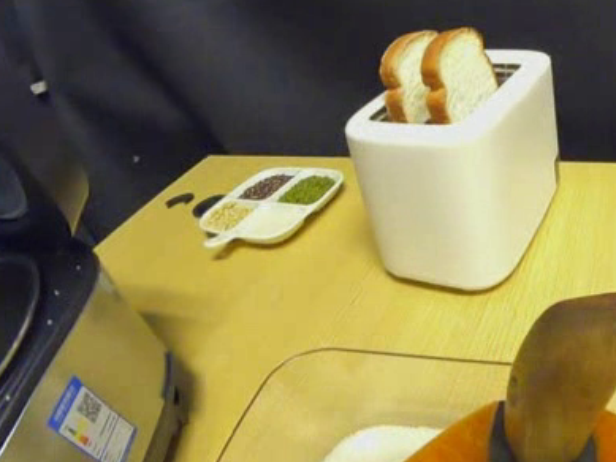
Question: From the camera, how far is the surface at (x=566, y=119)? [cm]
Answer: Approximately 59.3 centimeters.

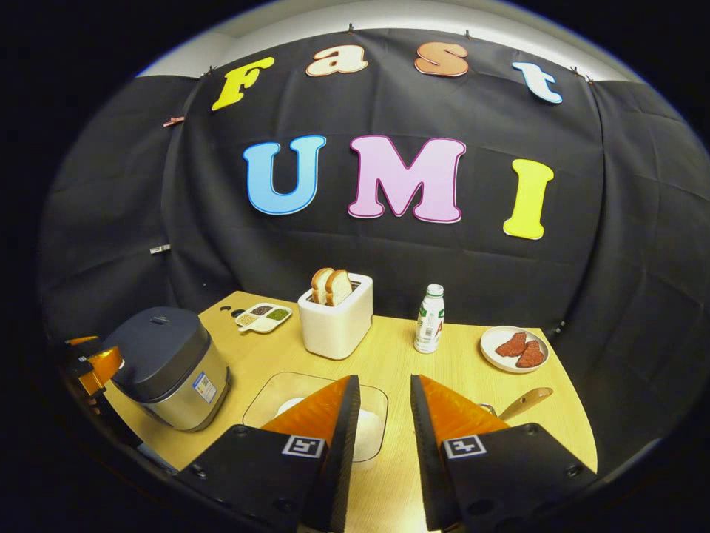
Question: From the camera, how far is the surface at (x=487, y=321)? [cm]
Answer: Approximately 78.1 centimeters.

